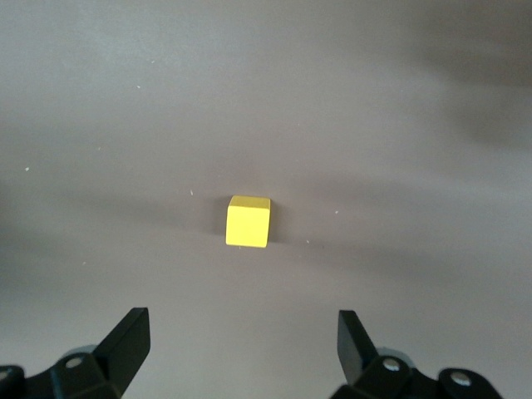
fingertips to the yellow block under 0.5 m?
yes

